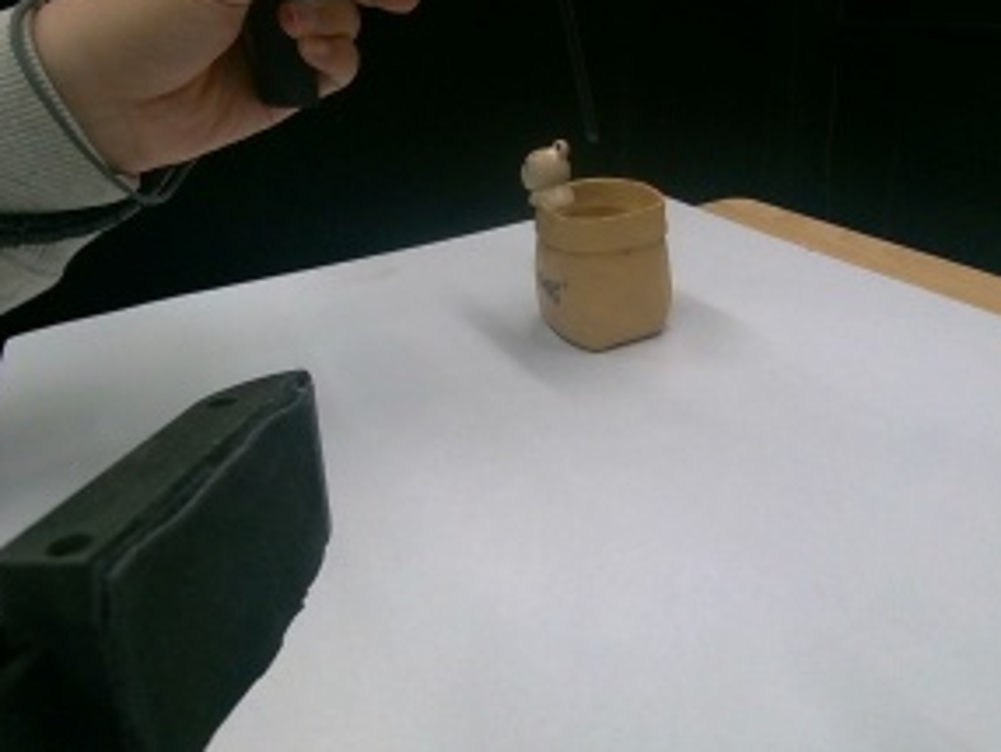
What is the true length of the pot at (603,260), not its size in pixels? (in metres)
0.102 metres
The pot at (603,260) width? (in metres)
0.070 metres
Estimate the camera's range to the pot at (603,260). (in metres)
0.400 metres
